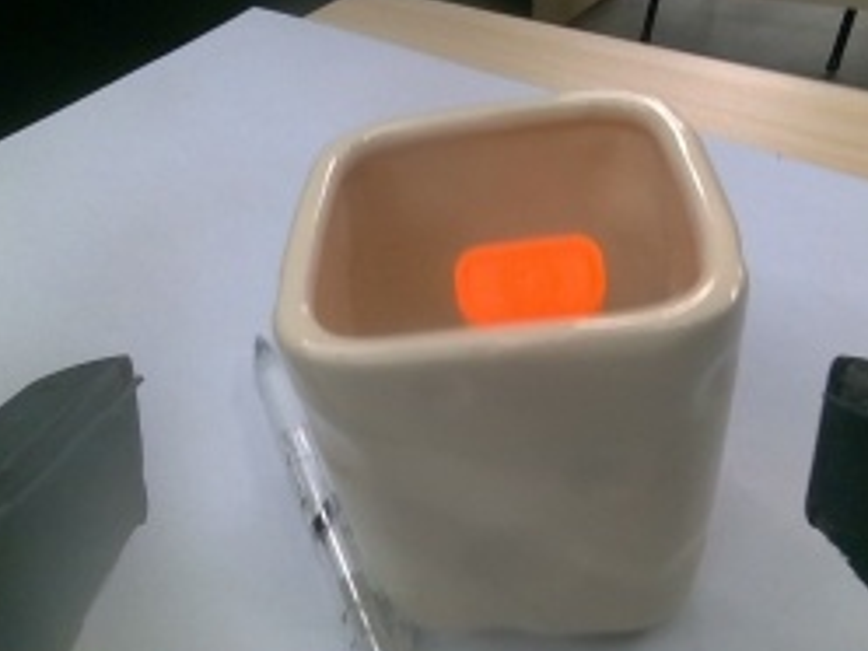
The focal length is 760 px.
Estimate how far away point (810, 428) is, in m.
0.221
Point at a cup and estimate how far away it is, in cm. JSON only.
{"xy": [512, 386], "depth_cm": 12.3}
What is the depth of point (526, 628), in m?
0.184
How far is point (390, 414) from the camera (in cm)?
13.0
